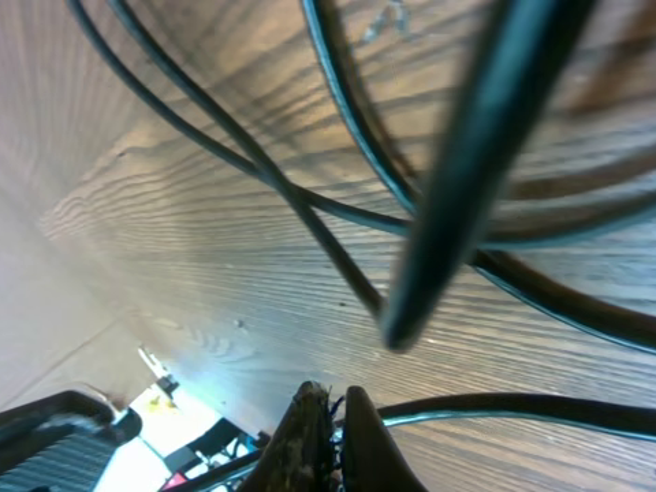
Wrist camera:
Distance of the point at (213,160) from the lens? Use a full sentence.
Seen from the camera, the point at (213,160) lies at a depth of 182 millimetres.
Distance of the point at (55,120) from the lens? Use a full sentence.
Seen from the camera, the point at (55,120) lies at a depth of 302 millimetres.
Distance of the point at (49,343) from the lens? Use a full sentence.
Seen from the camera, the point at (49,343) lies at a depth of 800 millimetres.
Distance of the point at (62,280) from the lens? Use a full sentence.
Seen from the camera, the point at (62,280) lies at a depth of 818 millimetres.
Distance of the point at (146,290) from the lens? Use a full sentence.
Seen from the camera, the point at (146,290) lies at a depth of 483 millimetres.
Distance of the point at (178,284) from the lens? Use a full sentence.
Seen from the camera, the point at (178,284) lies at a depth of 365 millimetres.
